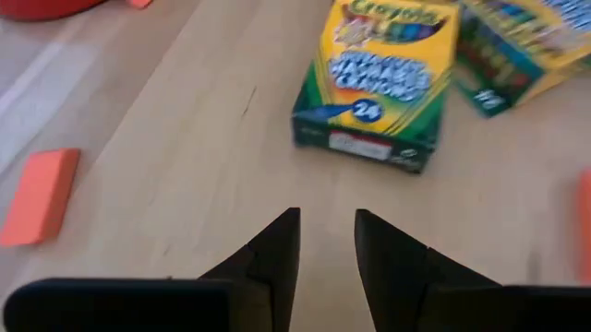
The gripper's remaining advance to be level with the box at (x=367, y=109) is 5.4cm.
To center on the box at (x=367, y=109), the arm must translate right.
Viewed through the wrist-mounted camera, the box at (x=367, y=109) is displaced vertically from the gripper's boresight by 3.3cm up.
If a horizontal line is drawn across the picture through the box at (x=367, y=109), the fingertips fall below it.
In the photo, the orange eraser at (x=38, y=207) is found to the left of the gripper.
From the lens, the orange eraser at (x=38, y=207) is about 15.4cm away.
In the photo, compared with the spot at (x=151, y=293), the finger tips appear higher.
